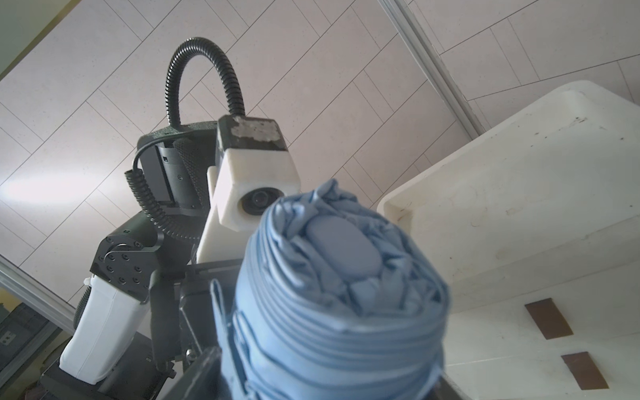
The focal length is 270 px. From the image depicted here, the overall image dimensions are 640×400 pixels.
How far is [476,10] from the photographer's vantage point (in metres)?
0.522

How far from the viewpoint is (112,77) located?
1.912ft

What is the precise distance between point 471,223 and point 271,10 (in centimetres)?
60.5

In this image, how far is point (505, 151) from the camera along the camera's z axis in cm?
35.4

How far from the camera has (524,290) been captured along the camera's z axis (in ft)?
0.787

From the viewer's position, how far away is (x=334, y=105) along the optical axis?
676 mm

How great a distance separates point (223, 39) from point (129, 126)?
28.9 cm

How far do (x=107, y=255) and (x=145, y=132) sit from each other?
0.479 meters

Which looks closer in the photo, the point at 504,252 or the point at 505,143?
the point at 504,252

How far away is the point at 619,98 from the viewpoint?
262 millimetres

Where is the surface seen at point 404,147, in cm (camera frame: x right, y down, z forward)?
(22.2, -12.8, 72.1)

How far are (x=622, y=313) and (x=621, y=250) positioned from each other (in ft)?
0.213

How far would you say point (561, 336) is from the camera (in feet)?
0.812

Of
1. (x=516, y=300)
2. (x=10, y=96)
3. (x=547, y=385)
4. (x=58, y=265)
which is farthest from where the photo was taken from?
(x=58, y=265)

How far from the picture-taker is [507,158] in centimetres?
35.5

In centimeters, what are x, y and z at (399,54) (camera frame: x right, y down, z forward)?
(19.7, -33.8, 68.0)

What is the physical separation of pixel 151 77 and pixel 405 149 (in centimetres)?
63.8

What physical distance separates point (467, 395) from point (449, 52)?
0.632 metres

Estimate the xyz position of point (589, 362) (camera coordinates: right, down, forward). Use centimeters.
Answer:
(25.5, 14.3, 26.0)

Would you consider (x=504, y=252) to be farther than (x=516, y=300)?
Yes

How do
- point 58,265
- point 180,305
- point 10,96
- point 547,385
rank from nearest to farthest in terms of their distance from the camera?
point 180,305 → point 547,385 → point 10,96 → point 58,265

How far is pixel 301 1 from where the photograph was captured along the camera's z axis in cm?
62.7

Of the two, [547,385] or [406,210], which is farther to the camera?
[406,210]
